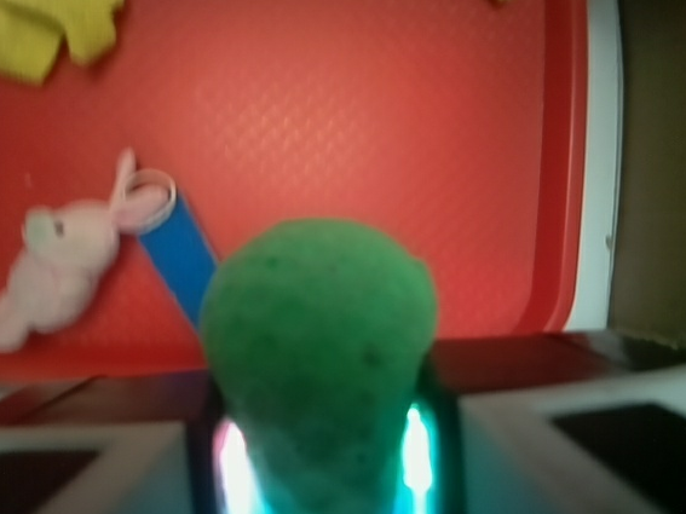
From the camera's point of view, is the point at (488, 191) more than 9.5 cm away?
Yes.
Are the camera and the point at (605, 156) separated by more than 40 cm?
No.
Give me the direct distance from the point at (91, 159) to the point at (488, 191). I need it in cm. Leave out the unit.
21.4
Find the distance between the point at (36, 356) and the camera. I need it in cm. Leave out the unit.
19.2
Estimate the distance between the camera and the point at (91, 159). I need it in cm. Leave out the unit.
19.4
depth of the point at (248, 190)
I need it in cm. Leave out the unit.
20.7
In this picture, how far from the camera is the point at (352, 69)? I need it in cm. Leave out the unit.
21.0
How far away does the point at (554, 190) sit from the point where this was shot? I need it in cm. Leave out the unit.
22.6
